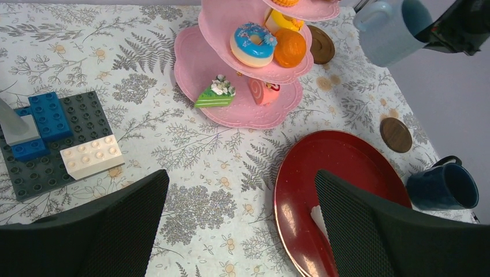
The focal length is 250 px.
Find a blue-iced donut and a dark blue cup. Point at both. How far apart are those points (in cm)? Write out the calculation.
Blue-iced donut: pixel (253, 42), depth: about 36.9 cm
Dark blue cup: pixel (442, 186), depth: about 46.7 cm
Difference across the image: about 43.0 cm
Depth difference = 46.7 - 36.9 = 9.8 cm
Distance = sqrt(difference across the image^2 + depth difference^2) = sqrt(43.0^2 + 9.8^2) = 44.1 cm
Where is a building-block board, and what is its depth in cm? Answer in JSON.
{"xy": [52, 138], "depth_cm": 33.3}
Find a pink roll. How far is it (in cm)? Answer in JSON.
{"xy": [263, 92], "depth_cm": 45.0}
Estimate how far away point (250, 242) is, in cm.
38.8
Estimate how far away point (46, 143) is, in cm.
33.3
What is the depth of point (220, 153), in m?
0.425
